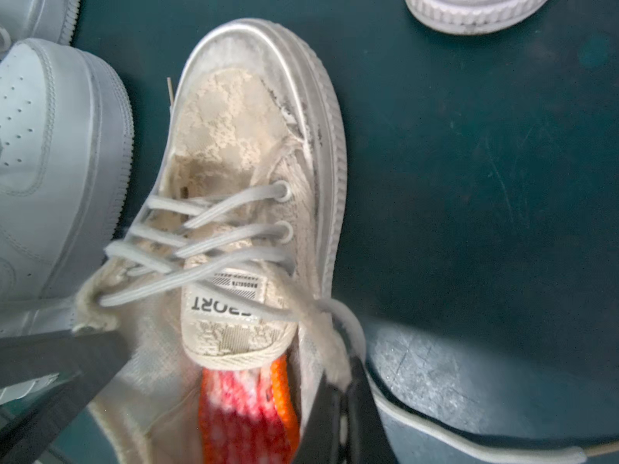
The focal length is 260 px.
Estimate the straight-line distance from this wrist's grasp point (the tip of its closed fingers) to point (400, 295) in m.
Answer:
0.068

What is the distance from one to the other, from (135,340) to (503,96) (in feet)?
0.700

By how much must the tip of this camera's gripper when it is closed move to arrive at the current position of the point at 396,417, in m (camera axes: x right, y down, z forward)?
(0.039, 0.046, 0.046)

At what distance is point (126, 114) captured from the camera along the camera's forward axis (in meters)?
0.219

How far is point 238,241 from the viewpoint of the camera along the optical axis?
11.1 cm

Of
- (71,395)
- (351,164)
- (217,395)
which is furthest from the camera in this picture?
(351,164)

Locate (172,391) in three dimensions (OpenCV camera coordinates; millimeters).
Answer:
(-68, 75, 138)

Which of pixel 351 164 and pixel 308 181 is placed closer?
pixel 308 181

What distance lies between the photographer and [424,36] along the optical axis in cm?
14.0

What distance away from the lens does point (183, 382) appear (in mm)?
141

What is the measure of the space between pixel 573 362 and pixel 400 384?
0.083 m

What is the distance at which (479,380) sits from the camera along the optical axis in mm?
129

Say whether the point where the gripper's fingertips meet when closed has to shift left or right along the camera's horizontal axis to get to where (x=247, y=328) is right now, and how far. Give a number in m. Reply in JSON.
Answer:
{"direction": "left", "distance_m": 0.037}

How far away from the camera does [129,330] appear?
128 millimetres

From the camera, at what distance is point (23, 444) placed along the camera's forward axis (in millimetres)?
102

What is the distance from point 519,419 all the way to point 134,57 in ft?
1.162

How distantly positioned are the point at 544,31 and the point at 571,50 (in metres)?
0.016

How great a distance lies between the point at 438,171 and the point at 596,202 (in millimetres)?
71

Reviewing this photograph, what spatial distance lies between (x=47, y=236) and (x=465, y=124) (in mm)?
285

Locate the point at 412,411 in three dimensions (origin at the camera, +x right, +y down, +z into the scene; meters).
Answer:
(0.058, 0.094, 0.141)

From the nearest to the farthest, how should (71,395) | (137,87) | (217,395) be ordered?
(71,395), (217,395), (137,87)

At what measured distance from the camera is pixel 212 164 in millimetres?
140

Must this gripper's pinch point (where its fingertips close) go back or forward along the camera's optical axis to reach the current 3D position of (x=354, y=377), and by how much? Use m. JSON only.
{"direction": "back", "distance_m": 0.017}

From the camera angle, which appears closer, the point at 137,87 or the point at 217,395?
the point at 217,395

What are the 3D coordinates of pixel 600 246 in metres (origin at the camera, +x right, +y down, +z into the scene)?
(0.136, 0.006, 0.109)

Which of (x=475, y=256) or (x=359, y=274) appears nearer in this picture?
(x=475, y=256)

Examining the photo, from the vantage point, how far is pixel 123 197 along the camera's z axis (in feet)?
0.752
